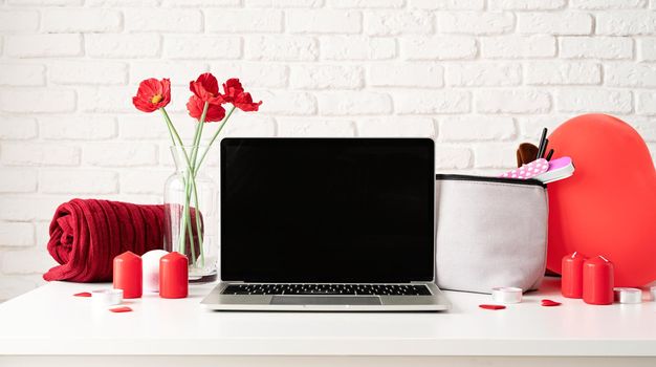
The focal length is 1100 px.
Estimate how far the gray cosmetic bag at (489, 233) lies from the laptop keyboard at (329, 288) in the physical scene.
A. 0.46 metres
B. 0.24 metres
B
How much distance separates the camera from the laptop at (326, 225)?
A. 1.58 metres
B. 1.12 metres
A
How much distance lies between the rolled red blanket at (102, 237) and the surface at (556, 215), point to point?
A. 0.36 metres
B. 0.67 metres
B
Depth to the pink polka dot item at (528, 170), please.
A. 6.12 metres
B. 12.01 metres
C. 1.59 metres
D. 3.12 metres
C
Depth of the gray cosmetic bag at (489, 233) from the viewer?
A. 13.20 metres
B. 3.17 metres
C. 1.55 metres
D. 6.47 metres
C
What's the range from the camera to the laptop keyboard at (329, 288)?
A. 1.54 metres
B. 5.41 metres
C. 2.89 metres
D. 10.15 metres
A
